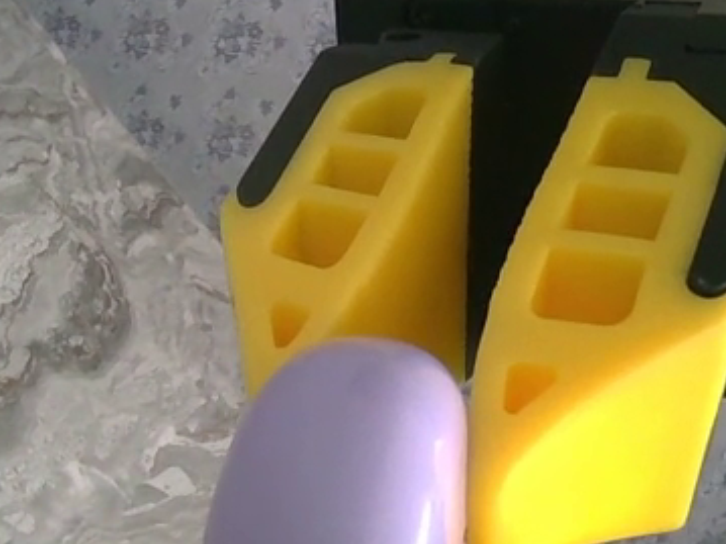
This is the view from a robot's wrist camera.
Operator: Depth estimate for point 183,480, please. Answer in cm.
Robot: Roughly 48.4 centimeters
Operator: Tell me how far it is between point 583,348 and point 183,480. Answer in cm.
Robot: Roughly 43.9 centimeters
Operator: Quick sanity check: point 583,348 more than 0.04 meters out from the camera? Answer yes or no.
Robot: Yes
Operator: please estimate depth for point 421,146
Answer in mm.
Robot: Roughly 112 millimeters
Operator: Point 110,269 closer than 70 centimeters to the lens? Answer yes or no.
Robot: Yes
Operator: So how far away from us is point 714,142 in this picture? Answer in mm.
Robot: Roughly 100 millimeters
